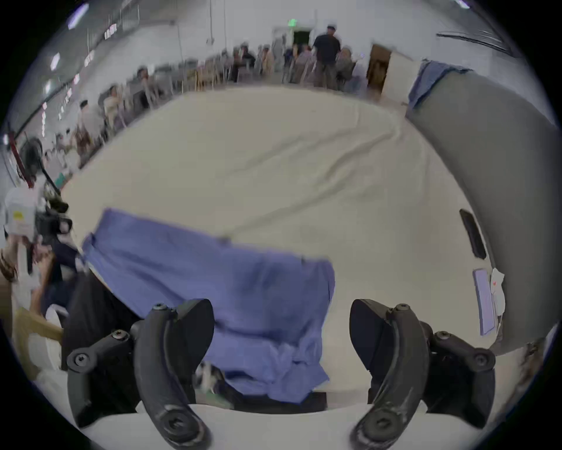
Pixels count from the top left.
The surface at (313, 178) appears at a camera distance of 36 cm.
From the camera's viewpoint, the closer of the surface at (331, 165) and the surface at (380, 125) is the surface at (331, 165).
Measured point to point, the surface at (346, 194) and the surface at (266, 340) are 31 cm apart.
The surface at (424, 239) has a depth from the camera of 27 cm.
Between the surface at (331, 165) and the surface at (380, 125), the distance is 53 cm.
Straight-line distance, the surface at (313, 178) to the surface at (424, 239): 28 cm.
